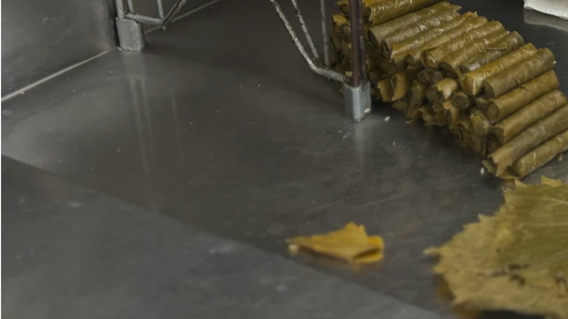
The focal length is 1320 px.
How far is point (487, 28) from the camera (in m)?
1.472
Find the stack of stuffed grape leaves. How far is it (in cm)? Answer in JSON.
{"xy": [461, 74], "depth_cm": 139.0}
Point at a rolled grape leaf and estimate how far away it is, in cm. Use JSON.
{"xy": [535, 136], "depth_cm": 136.5}
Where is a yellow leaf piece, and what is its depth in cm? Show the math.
Position in the image: (343, 244)
Edges: (286, 241), (383, 247)
Apparent size = √((383 − 286)² + (247 − 241)²) = 97 px
Actual size ≈ 9.2 cm
Depth = focal length × actual size / apparent size = 1320 × 9.2 / 97 = 125.2 cm
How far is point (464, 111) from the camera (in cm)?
140.3
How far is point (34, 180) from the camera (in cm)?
131.4
